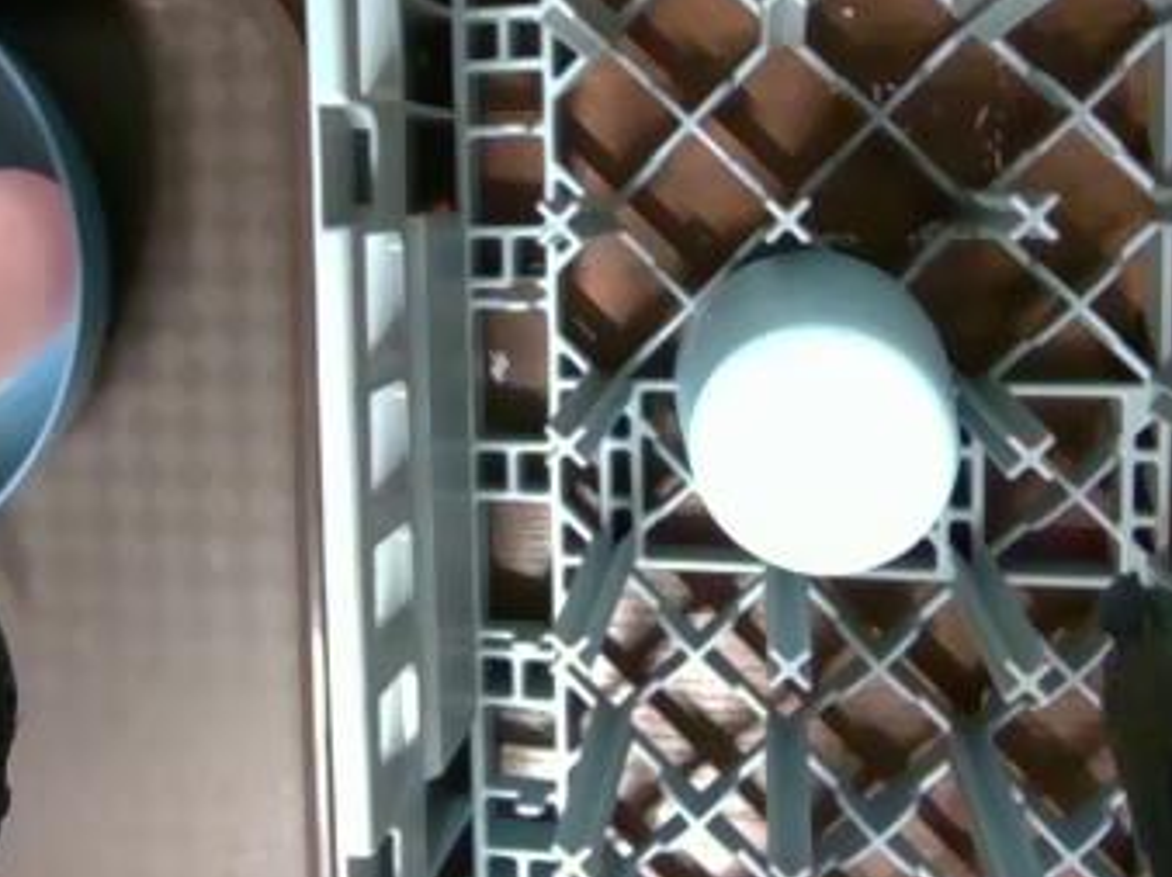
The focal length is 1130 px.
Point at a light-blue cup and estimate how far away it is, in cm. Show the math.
Location: (820, 410)
Opposite edges: (682, 429), (954, 395)
Span in the image = sqrt((954 - 682)^2 + (429 - 395)^2) = 274 px
Actual span: about 5.9 cm
Depth = focal length * actual span / span in the image = 1130 * 5.9 / 274 = 24.3 cm
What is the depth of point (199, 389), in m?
0.391
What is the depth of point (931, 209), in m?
0.334
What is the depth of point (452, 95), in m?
0.353
